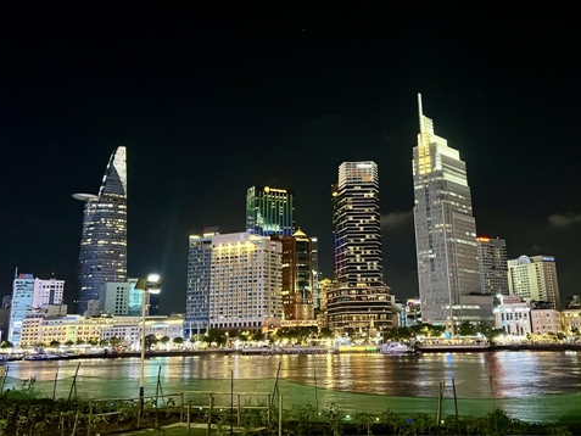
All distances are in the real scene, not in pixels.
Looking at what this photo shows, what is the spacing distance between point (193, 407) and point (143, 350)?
356 centimetres

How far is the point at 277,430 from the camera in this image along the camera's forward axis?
19.4 m

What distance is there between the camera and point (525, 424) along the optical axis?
18.7m

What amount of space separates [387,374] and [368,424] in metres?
61.5

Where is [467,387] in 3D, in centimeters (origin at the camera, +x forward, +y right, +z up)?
(5369, 1806, -1744)

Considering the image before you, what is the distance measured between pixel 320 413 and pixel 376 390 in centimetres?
3141

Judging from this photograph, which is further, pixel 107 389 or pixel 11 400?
pixel 107 389

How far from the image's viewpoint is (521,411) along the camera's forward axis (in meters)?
21.7

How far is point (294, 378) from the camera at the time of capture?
70627 mm

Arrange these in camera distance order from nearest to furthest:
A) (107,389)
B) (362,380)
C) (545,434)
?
(545,434) < (107,389) < (362,380)

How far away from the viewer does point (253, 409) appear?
22.7 meters

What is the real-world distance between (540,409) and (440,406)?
20.4 ft

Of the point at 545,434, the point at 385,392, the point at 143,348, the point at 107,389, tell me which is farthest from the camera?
the point at 385,392

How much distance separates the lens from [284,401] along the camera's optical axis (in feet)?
85.5

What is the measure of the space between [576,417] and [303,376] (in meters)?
56.8

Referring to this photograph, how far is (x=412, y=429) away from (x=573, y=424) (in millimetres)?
5956

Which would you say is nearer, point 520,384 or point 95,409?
point 95,409

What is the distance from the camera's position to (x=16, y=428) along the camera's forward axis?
74.5 feet

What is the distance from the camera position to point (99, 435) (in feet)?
66.3

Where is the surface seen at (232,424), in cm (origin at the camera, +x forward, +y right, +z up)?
(2012, -218, -780)

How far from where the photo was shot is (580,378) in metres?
62.6

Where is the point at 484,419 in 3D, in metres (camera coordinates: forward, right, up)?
(18.89, 6.98, -7.29)

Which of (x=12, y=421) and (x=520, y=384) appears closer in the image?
(x=12, y=421)
